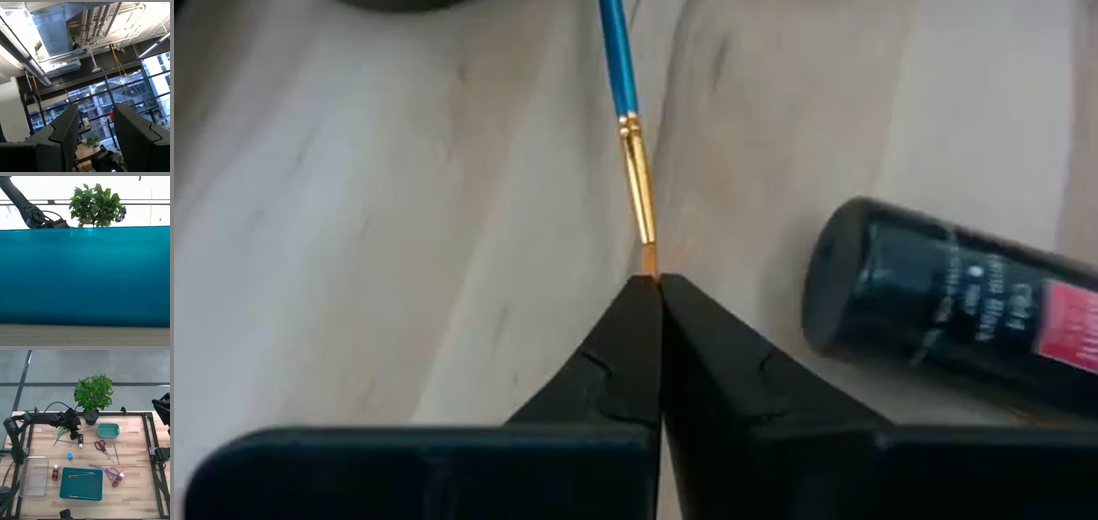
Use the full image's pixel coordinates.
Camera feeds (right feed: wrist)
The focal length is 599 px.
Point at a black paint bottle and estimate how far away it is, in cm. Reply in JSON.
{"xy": [994, 317], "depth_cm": 10.5}
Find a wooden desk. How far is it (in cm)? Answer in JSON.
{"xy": [340, 225], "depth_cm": 14.2}
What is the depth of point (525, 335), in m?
0.14
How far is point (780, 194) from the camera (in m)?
0.14
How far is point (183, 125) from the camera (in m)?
0.15
